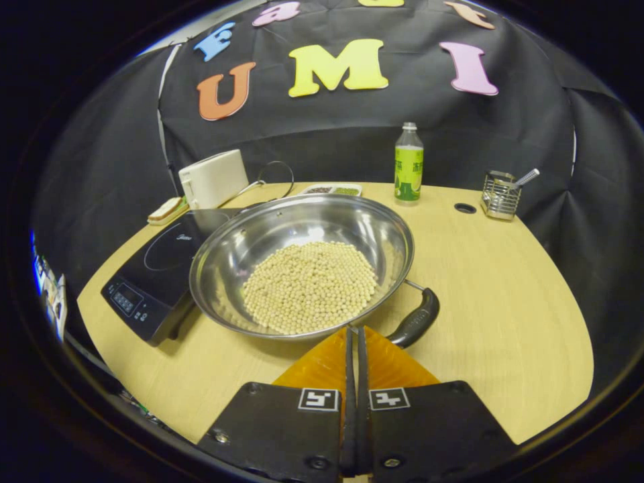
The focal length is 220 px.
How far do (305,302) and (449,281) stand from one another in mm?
194

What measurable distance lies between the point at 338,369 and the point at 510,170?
34.22 inches

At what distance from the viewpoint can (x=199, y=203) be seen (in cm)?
57.1

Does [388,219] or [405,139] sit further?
[405,139]

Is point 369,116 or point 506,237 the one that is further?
point 369,116

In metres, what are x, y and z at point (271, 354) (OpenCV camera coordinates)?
(-0.059, 0.137, 0.201)

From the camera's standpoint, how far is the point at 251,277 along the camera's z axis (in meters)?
0.300

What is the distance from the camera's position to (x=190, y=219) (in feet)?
1.471

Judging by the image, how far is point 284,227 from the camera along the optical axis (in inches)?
14.38

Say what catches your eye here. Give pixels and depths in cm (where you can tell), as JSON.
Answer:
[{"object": "green bottle", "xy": [408, 168], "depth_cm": 41.1}, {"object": "steel pot", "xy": [270, 231], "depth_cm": 35.9}, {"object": "white toaster", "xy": [212, 178], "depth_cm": 56.3}, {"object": "small dish", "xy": [330, 190]}, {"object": "black induction cooktop", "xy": [155, 258]}, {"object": "wire utensil holder", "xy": [501, 198]}]

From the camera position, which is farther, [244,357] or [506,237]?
[506,237]

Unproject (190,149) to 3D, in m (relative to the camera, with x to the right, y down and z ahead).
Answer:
(-0.664, -0.504, 0.827)

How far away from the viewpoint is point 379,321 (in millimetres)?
221

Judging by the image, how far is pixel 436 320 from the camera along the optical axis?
20.5 centimetres

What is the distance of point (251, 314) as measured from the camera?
0.242 m

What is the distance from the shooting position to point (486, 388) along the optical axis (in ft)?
0.369

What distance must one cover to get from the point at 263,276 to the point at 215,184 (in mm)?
450

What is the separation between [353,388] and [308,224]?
0.312 meters
